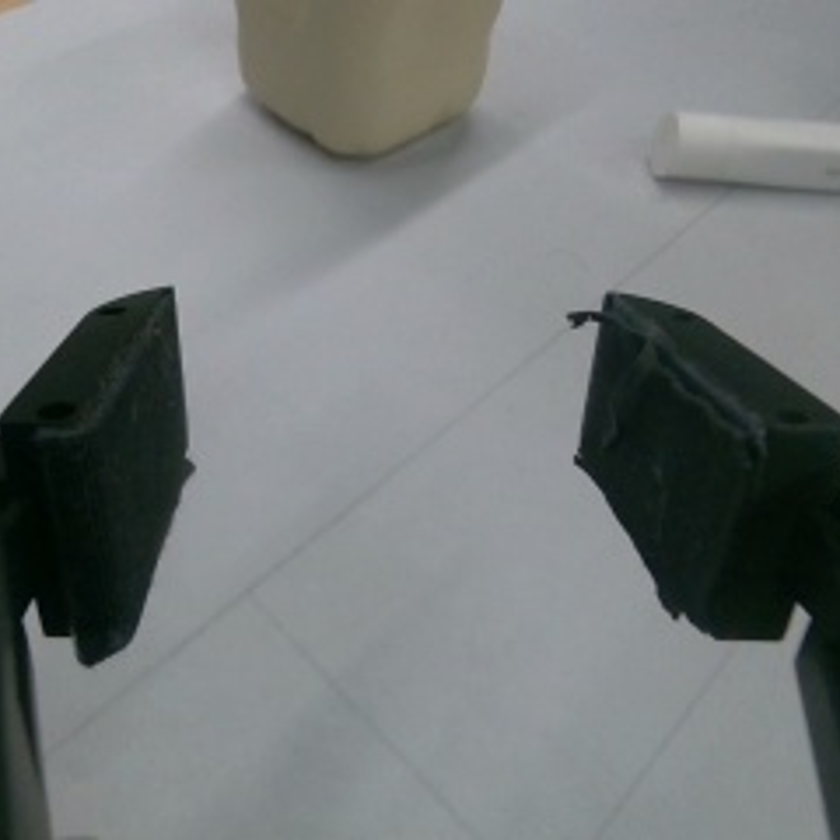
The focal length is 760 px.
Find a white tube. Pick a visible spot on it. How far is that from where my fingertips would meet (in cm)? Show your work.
Where the fingertips would meet: pixel (369, 387), depth ~ 10.8 cm
White tube: pixel (764, 152), depth ~ 28.1 cm
Forward = object depth - fingertip depth = 28.1 - 10.8 = 17.3 cm
Right of the fingertips ~ 15.5 cm
Down from the fingertips ~ -9.5 cm
Distance = sqrt(forward**2 + right**2 + down**2) = sqrt(17.3**2 + 15.5**2 + (-9.5)**2) = 25.1 cm
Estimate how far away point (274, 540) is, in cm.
19.8
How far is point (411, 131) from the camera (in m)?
0.292
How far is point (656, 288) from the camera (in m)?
0.260
